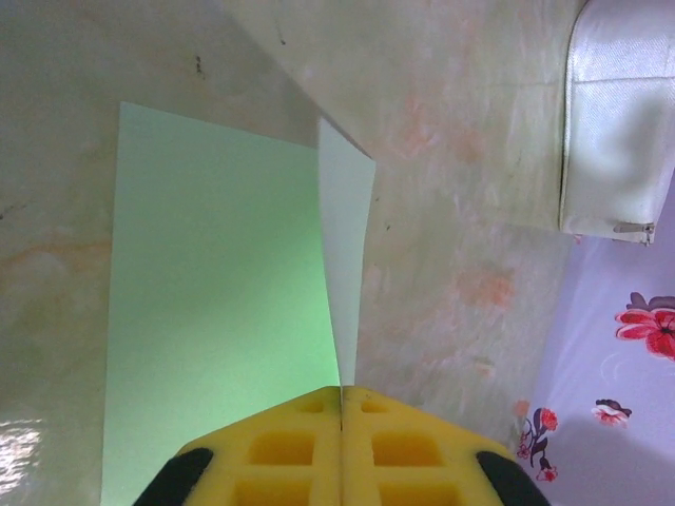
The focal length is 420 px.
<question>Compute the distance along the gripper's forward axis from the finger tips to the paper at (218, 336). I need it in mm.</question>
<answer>Approx. 25 millimeters</answer>
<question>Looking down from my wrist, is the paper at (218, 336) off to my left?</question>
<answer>Yes</answer>
